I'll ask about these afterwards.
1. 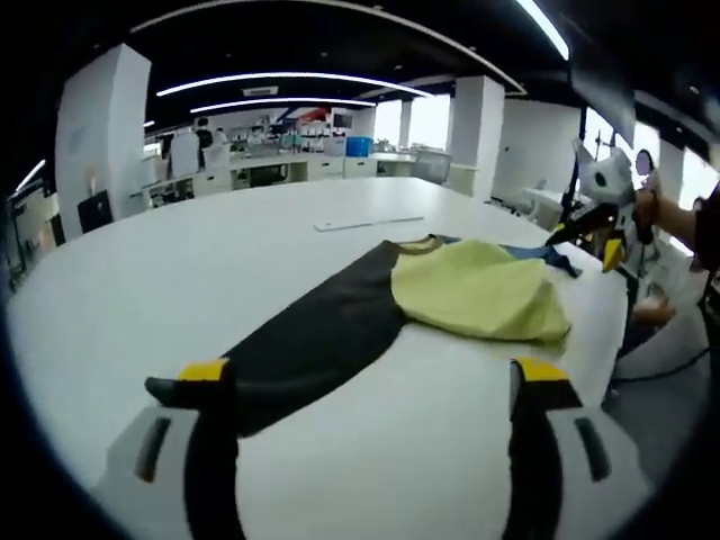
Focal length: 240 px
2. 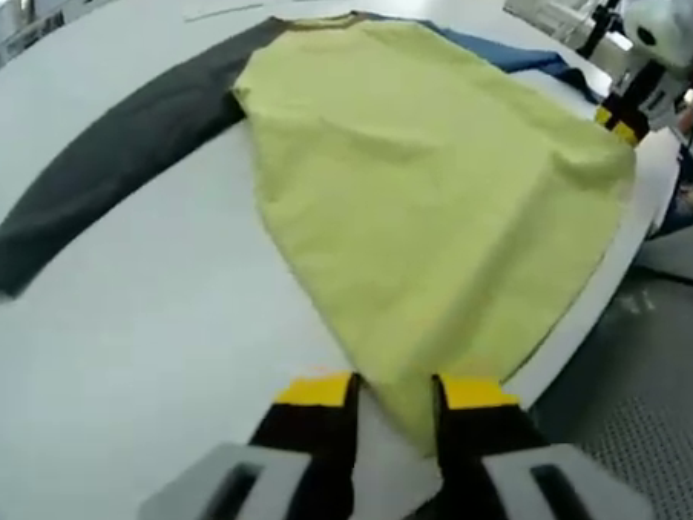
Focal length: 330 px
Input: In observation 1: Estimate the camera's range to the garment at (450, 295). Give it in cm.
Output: around 32.4 cm
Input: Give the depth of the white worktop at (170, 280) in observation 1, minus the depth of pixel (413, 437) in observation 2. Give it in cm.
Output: 18.6 cm
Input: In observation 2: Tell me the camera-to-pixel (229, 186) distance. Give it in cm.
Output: around 18.1 cm
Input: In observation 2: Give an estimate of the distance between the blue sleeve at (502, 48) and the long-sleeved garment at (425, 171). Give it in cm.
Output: around 35.6 cm
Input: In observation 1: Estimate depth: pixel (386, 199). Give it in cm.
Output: around 79.0 cm
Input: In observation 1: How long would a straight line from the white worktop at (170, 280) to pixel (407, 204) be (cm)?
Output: around 69.7 cm
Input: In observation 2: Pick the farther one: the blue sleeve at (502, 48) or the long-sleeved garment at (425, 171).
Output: the blue sleeve
